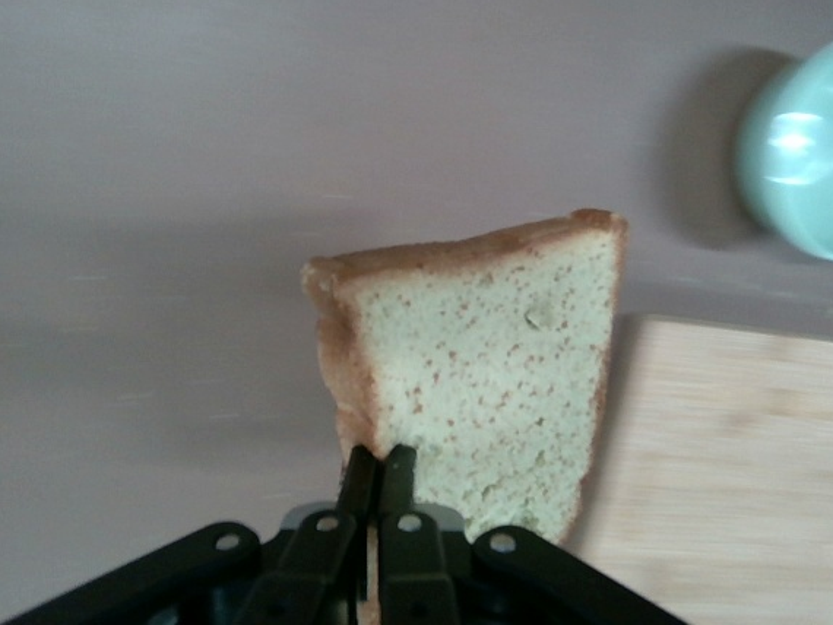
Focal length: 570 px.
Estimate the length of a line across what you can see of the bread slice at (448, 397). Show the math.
Actual size ≈ 8.5 cm
Opposite edges: (336, 418), (605, 370)
Size in pixels = √((605 - 336)² + (418 - 370)²) = 273 px
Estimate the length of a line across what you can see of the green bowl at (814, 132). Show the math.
Actual size ≈ 10.2 cm
Opposite edges: (811, 57), (811, 253)
Size in pixels = 253 - 57 = 196 px
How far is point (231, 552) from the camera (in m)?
0.107
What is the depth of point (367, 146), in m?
0.308
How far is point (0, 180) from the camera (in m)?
0.284
